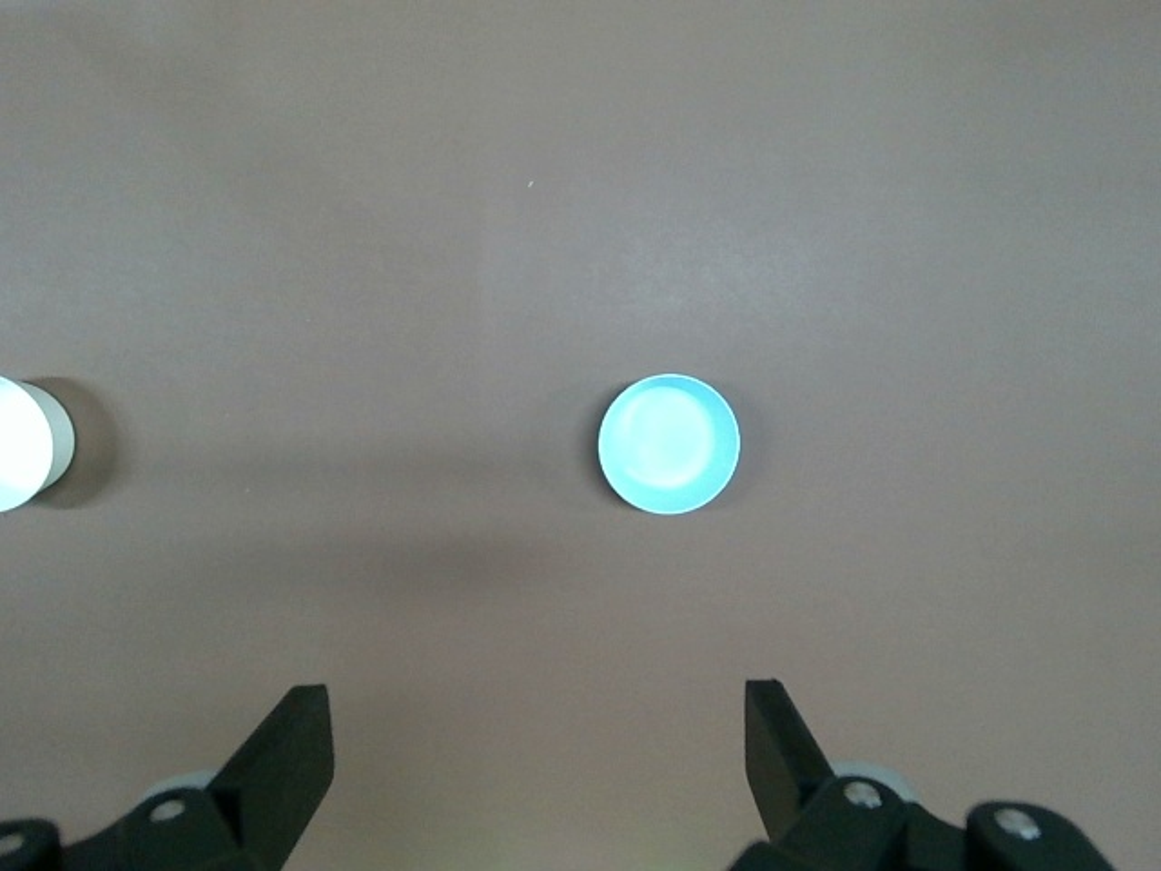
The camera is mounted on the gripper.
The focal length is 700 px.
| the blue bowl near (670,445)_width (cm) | 12.5 |
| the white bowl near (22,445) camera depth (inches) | 23.4 |
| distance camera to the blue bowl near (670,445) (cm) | 63.5 |
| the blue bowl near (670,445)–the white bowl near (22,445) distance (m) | 0.560 |
